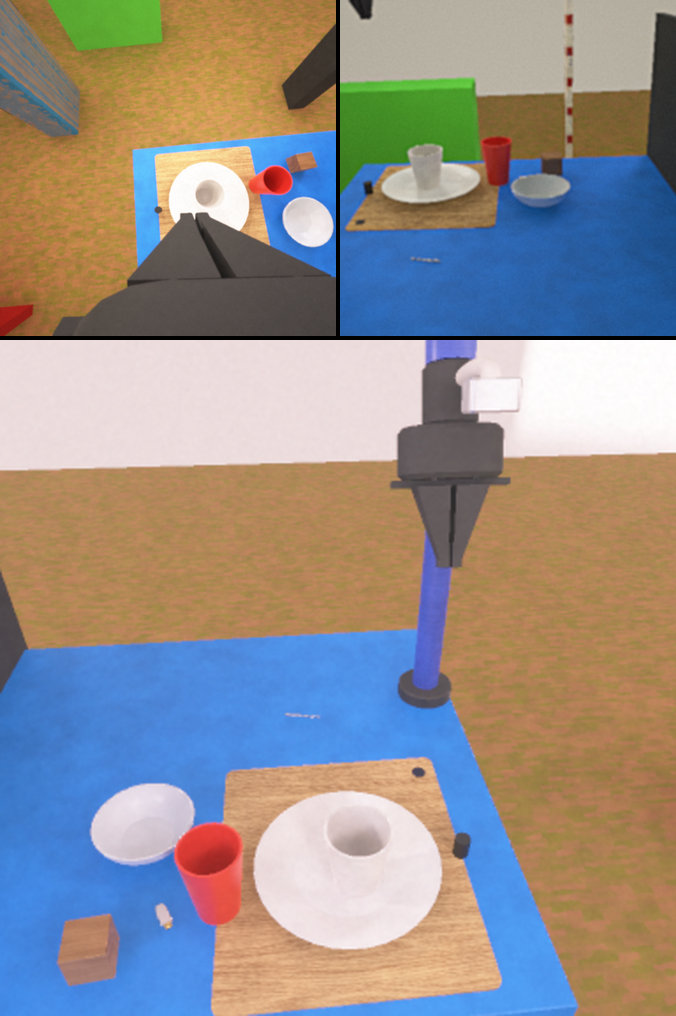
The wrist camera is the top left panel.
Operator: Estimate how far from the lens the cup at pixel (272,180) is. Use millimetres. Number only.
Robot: 476
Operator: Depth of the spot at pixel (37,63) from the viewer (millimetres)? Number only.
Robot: 1074
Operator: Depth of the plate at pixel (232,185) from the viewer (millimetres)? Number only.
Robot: 504
